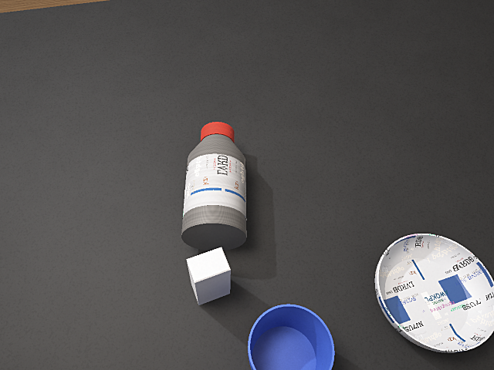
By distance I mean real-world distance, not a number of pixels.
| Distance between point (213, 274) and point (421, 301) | 17 cm |
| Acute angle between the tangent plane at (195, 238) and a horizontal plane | 90 degrees |
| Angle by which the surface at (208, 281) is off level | 89 degrees |
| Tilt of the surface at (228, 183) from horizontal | 26 degrees |
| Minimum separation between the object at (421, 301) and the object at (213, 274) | 11 cm |
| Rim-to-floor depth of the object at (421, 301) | 2 cm |
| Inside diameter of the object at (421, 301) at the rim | 9 cm |
